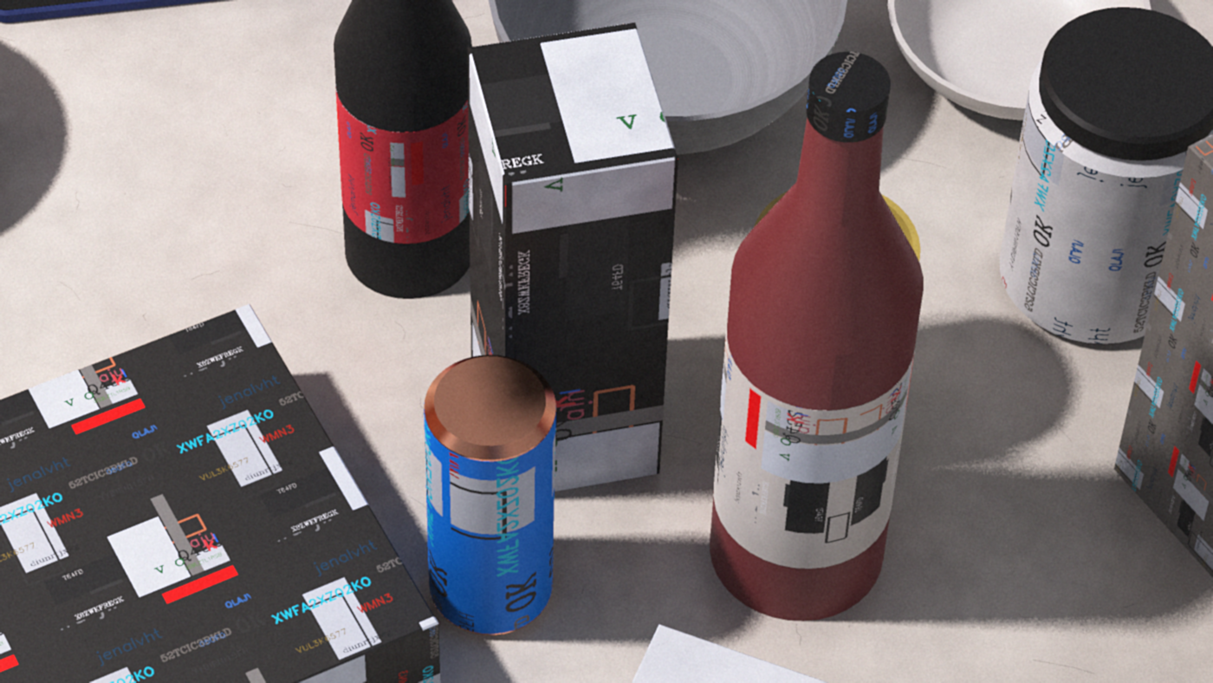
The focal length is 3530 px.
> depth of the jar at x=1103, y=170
1.51 meters
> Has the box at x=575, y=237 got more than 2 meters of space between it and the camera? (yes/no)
No
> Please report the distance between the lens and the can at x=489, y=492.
1.42 meters
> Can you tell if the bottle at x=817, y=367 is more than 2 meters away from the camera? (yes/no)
No
